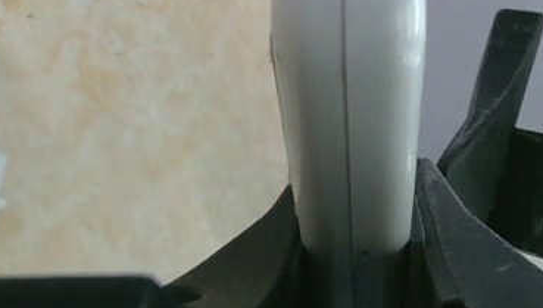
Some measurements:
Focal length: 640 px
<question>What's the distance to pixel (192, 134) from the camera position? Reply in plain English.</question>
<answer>From the look of it, pixel (192, 134) is 507 millimetres from the camera.</answer>
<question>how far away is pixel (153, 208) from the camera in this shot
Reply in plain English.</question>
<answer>Pixel (153, 208) has a depth from the camera of 453 millimetres.</answer>
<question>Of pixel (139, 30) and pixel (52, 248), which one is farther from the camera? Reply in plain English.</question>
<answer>Measured from the camera, the farther of pixel (52, 248) and pixel (139, 30) is pixel (139, 30).</answer>
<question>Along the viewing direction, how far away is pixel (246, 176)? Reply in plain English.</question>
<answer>Relative to the camera, pixel (246, 176) sits at a depth of 572 millimetres.</answer>
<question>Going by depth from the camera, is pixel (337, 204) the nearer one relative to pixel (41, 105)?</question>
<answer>yes</answer>
